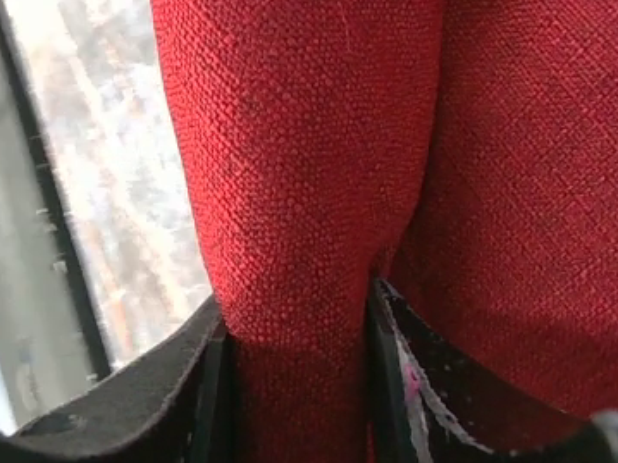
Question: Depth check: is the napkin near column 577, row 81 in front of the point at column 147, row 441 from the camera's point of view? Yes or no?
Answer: no

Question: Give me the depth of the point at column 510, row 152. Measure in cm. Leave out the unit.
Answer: 12.0

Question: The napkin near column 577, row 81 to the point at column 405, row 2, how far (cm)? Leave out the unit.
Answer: 3.1

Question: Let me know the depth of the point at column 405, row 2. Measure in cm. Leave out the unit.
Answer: 10.7

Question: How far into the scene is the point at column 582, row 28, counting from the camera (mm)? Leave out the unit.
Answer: 106

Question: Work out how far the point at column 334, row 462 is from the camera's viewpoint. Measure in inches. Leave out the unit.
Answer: 4.7

